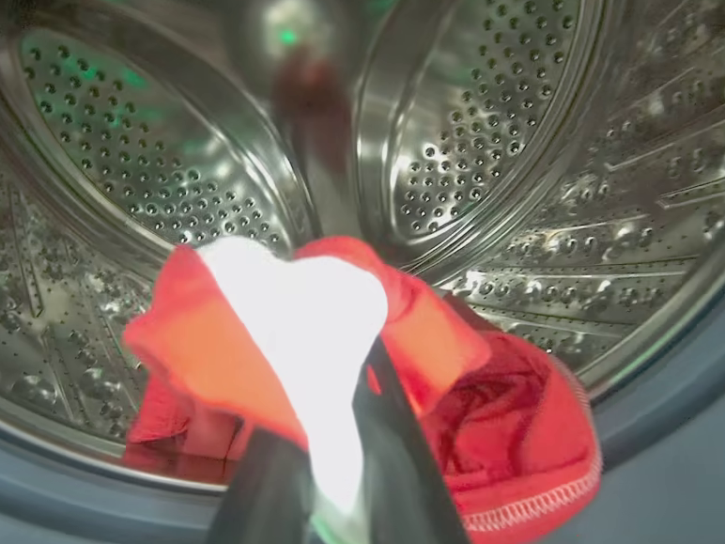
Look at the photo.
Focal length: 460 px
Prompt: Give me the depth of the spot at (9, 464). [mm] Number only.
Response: 166

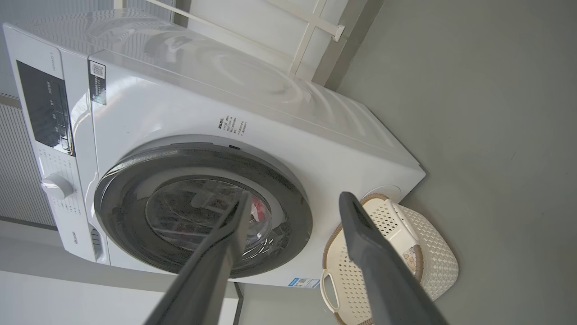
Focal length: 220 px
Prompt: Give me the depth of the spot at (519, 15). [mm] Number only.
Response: 421

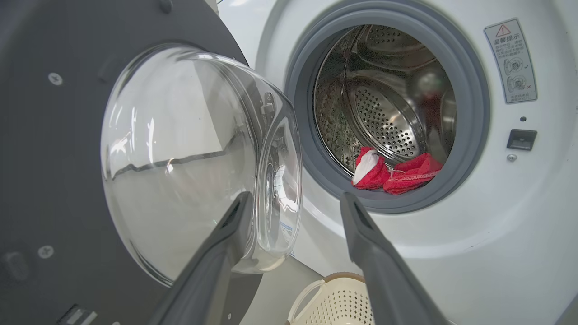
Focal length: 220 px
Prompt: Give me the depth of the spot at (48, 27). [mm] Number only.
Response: 125

